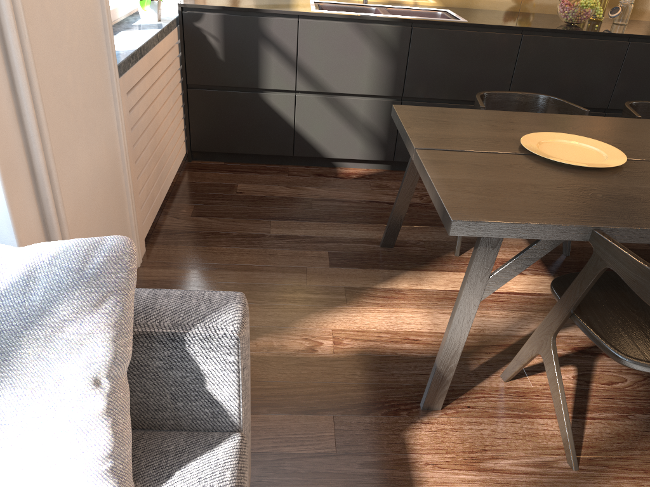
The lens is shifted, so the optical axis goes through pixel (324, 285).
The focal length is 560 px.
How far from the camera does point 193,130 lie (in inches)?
133

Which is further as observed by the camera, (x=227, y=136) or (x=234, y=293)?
(x=227, y=136)

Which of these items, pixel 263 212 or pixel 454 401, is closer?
pixel 454 401

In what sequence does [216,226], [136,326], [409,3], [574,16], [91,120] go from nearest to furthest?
[136,326]
[91,120]
[216,226]
[574,16]
[409,3]

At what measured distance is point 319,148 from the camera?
3.46 m

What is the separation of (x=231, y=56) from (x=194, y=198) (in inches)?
32.9

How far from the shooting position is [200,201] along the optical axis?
3010mm

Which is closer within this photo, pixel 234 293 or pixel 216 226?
pixel 234 293

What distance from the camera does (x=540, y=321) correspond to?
2284 millimetres

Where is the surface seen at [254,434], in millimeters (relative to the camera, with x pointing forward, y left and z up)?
(1684, 210, -447)

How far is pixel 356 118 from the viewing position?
133 inches

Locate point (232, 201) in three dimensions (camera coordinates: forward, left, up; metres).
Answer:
(3.04, 0.50, 0.45)

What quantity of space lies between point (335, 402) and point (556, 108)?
1.86m

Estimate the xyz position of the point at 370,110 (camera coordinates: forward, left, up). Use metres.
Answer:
(3.35, -0.27, 1.04)

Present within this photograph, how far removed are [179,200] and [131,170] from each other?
737mm

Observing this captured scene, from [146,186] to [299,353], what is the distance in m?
1.11

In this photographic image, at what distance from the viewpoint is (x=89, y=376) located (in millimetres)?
917

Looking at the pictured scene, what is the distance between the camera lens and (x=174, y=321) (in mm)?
1063

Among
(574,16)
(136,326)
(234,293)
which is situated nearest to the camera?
(136,326)

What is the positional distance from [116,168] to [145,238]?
0.58m

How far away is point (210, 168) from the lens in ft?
11.2

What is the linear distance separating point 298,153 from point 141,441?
2.63m

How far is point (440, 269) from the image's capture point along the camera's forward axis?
2582 mm
